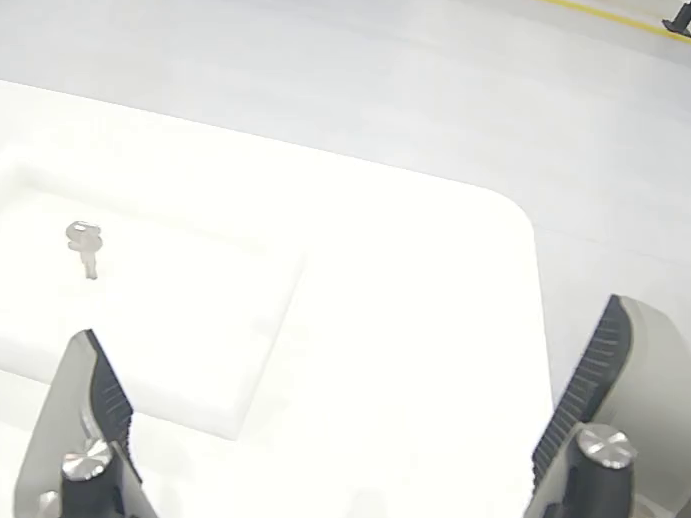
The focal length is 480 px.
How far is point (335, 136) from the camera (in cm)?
159.1
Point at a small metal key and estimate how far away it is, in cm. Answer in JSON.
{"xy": [85, 235], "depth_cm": 34.1}
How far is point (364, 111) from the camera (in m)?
1.697
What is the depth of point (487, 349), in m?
0.358
